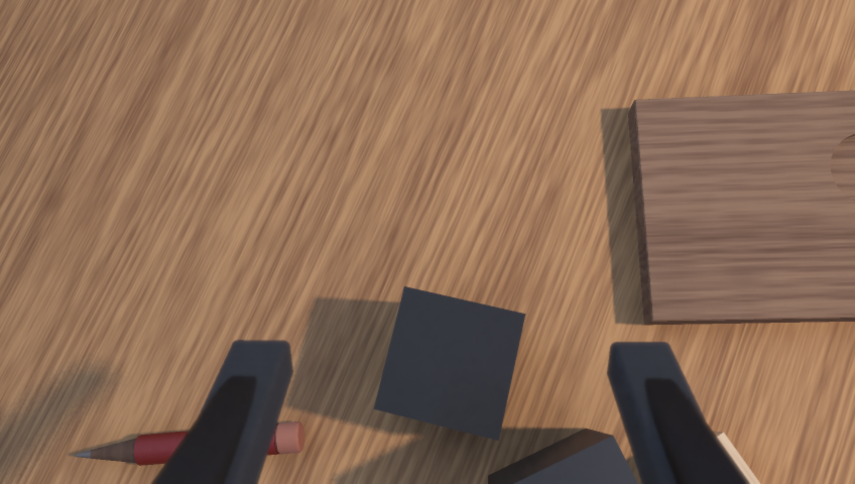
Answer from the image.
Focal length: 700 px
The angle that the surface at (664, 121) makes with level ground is 0°.
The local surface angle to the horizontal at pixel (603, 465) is 0°.
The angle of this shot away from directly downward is 14°.
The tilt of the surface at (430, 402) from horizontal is 0°.
